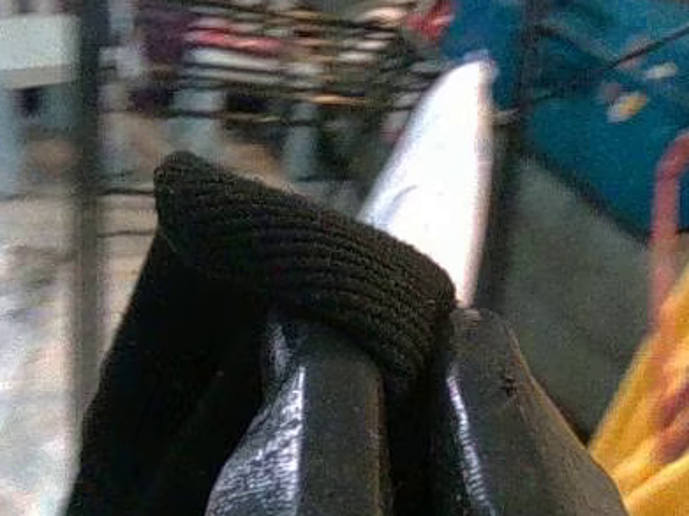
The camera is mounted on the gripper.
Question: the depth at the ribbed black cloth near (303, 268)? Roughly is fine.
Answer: 0.08 m.

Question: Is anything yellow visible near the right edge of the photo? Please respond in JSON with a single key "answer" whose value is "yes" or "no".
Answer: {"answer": "yes"}

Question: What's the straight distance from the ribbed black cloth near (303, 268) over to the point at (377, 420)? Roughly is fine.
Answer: 0.02 m.

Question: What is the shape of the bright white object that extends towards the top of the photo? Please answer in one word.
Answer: Tapered

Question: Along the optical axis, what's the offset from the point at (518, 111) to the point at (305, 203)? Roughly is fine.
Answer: -0.95 m.

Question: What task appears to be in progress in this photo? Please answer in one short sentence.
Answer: The gripper appears to be handling a piece of black fabric.

